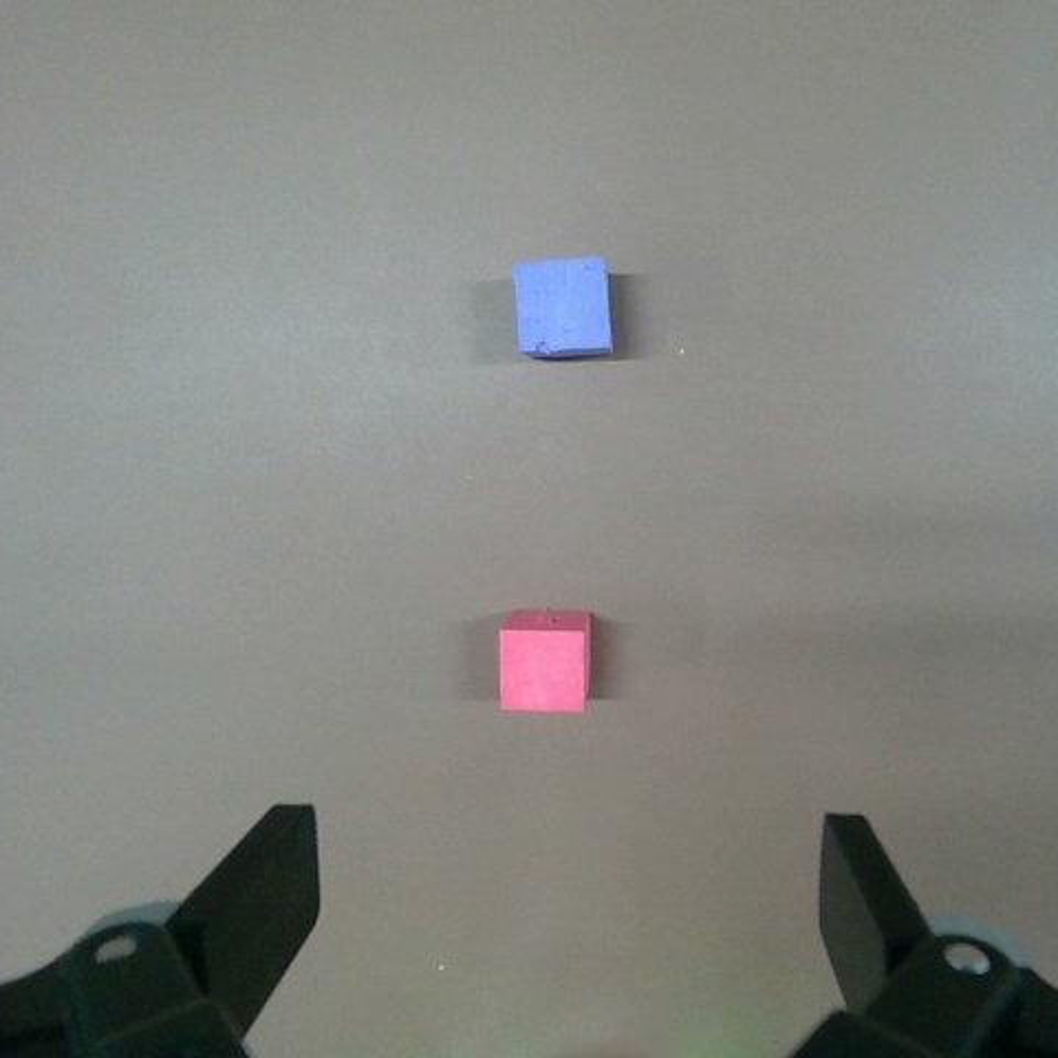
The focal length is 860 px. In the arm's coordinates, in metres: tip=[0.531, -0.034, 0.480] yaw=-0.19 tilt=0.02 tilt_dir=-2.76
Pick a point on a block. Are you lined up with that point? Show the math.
Block: at (545, 644)
Where the gripper would land: (625, 555)
Error right in the image: about -0.056 m
Error up in the image: about -0.055 m
Image right, in the arm's axes = (cos(yaw), sin(yaw)) = (cos(-0.19), sin(-0.19)) = (0.982, -0.189)
Image up, in the arm's axes = (-sin(yaw), cos(yaw)) = (0.189, 0.982)
Move = error right * image right + error up * image up = -0.056 * (0.982, -0.189) + (-0.055) * (0.189, 0.982) = (-0.065, -0.043) m
New position = tip + move = (0.531, -0.034) + (-0.065, -0.043) = (0.466, -0.077) m
Length of the move = sqrt((-0.065)^2 + (-0.043)^2) = 0.078 m
Lined up (within 0.02 m)? 0.078 >= 0.02, so no
